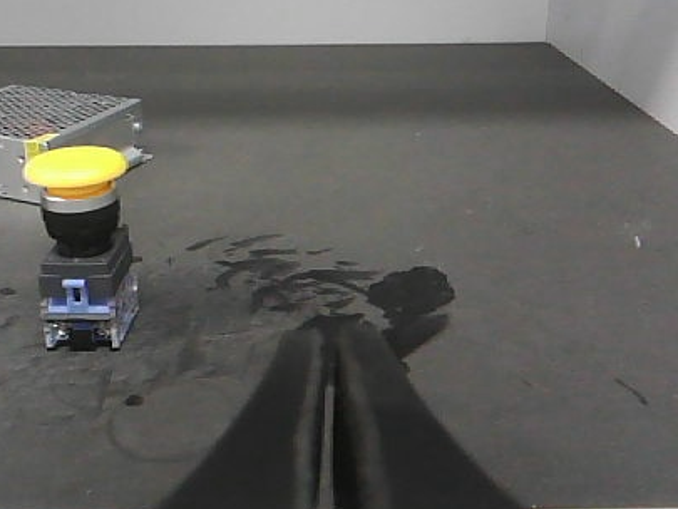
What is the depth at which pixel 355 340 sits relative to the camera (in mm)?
114

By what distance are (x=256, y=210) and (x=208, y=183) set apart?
0.055 metres

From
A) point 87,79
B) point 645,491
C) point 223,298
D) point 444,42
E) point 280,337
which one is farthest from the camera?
point 444,42

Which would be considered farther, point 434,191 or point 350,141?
point 350,141

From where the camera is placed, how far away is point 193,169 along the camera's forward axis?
0.535 metres

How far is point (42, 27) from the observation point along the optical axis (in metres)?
0.890

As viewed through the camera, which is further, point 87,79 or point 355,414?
point 87,79

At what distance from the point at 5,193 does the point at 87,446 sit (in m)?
0.250

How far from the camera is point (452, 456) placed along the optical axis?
0.086 meters

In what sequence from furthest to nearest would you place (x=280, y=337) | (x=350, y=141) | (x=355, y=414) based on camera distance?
1. (x=350, y=141)
2. (x=280, y=337)
3. (x=355, y=414)

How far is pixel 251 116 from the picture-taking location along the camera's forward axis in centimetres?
64.7

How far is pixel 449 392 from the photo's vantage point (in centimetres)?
31.3

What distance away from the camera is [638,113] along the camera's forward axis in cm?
64.5

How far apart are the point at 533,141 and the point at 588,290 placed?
0.222 metres

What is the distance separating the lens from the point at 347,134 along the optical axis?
60.5 cm

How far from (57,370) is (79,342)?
0.050 ft

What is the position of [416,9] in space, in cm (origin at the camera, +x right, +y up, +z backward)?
(8.5, 26.9, -89.4)

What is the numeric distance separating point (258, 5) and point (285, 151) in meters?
0.379

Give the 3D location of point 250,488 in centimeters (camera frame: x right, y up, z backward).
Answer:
(-0.8, -2.1, -7.9)

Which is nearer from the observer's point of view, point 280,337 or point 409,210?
point 280,337

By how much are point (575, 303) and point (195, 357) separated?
16.8 centimetres

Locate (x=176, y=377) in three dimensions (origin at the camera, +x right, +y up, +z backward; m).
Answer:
(-0.062, -0.047, -0.323)

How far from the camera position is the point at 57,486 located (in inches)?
10.60
